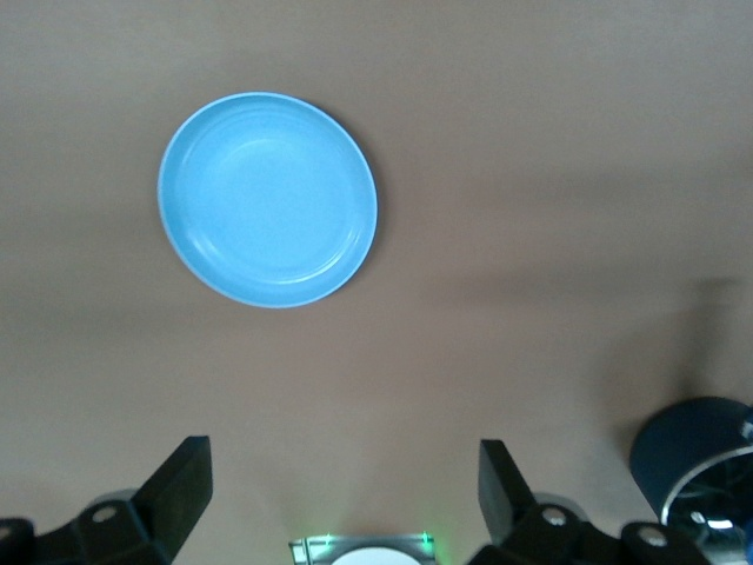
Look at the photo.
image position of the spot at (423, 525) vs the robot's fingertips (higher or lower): lower
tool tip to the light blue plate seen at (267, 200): 32 centimetres
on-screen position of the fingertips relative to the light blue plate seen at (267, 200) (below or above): below
